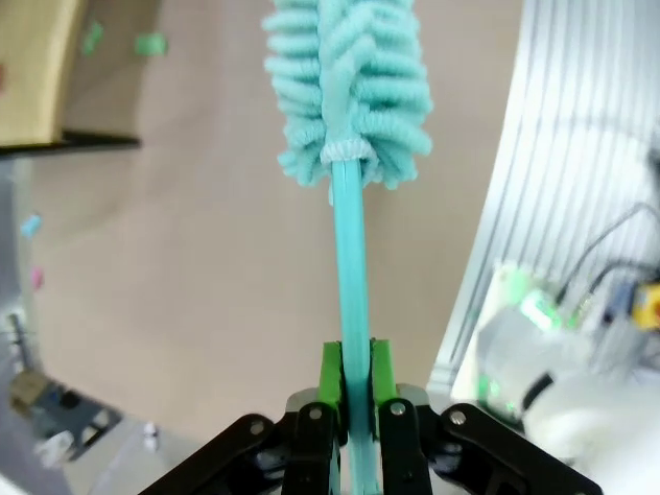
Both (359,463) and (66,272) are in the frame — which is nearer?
(359,463)

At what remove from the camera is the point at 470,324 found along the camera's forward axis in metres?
0.575

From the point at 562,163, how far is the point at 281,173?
1.416ft

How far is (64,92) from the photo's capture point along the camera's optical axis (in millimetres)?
241

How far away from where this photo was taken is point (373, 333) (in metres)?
0.439

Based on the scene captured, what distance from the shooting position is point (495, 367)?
0.516 m

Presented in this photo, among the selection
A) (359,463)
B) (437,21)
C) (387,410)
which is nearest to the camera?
(387,410)

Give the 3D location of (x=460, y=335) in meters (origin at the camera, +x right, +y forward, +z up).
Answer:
(0.211, 0.580, -0.143)

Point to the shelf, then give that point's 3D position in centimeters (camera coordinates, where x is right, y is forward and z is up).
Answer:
[26, 81], at (-26.2, 22.8, 14.5)

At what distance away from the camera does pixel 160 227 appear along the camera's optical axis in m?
0.422

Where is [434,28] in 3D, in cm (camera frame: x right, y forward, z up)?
(11.1, 34.7, 23.3)

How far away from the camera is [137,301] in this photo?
0.449m

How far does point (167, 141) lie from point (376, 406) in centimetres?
38.7

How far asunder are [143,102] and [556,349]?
612mm

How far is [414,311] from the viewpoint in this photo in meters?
0.428

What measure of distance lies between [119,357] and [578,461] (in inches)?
23.34

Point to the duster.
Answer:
(348, 93)

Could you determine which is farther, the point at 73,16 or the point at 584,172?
the point at 584,172

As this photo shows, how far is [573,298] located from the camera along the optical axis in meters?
0.501
